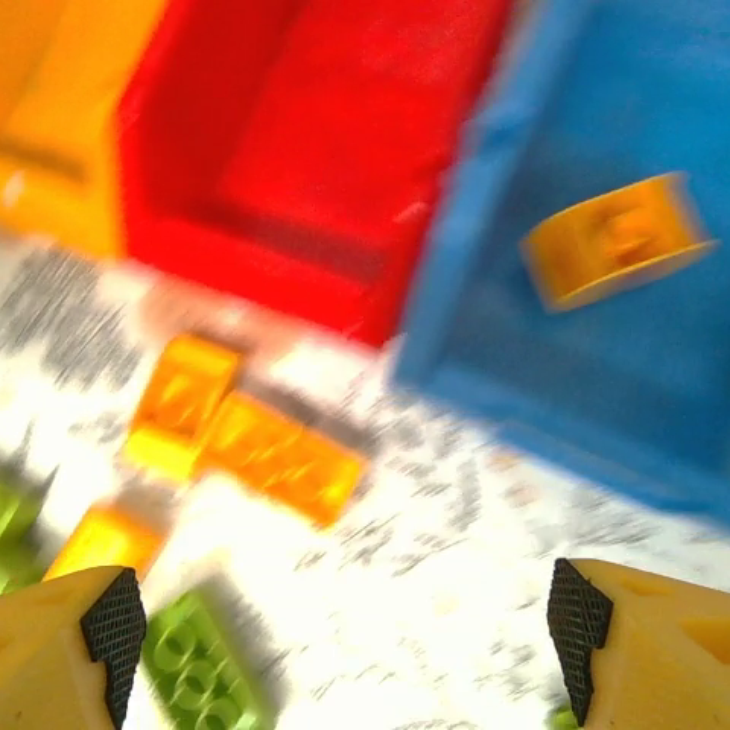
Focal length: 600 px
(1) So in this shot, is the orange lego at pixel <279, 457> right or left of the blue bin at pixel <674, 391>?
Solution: left
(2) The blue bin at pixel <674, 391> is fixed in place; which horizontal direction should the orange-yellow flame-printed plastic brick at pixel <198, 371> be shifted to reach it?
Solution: right
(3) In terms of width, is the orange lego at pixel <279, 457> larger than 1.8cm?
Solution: Yes.
